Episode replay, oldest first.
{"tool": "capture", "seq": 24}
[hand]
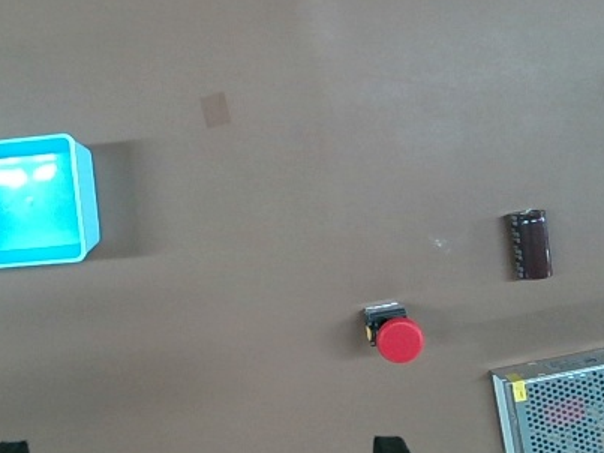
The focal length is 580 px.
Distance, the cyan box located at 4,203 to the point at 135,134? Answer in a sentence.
Taking depth into account, the cyan box located at 4,203 and the point at 135,134 are 14.6 cm apart.

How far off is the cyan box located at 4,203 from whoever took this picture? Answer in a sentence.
The cyan box located at 4,203 is at a depth of 53.6 cm.

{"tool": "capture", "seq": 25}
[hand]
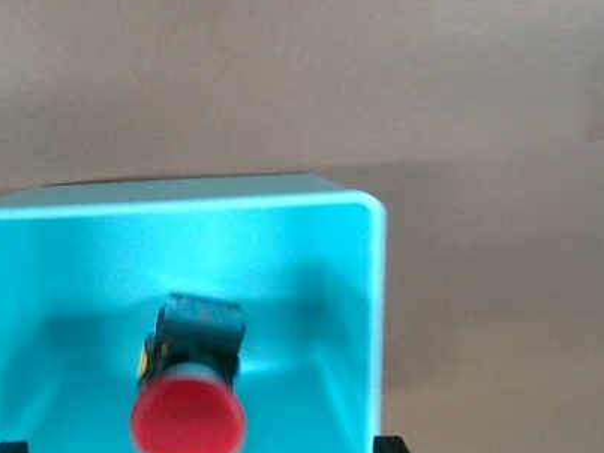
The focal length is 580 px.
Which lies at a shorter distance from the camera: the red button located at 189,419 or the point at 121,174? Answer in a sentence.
Of the red button located at 189,419 and the point at 121,174, nearest the camera position is the red button located at 189,419.

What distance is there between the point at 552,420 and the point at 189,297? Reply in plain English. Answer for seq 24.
Straight-line distance, the point at 552,420 to the point at 189,297: 35.3 cm.

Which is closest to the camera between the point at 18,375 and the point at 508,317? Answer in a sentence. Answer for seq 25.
Between the point at 18,375 and the point at 508,317, the one more in the foreground is the point at 18,375.

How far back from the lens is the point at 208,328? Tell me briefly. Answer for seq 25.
The depth at the point at 208,328 is 23.0 cm.

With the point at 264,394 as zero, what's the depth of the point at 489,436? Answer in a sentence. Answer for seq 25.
From the viewpoint, the point at 489,436 is farther than the point at 264,394 by approximately 4.4 cm.

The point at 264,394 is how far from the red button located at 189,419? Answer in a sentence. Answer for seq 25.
The distance from the red button located at 189,419 to the point at 264,394 is 7.2 cm.

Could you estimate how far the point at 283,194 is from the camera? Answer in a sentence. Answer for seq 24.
The point at 283,194 has a depth from the camera of 55.5 cm.

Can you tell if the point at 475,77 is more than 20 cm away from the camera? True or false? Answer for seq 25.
true

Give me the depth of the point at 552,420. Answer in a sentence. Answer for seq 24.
In camera coordinates, the point at 552,420 has a depth of 55.0 cm.

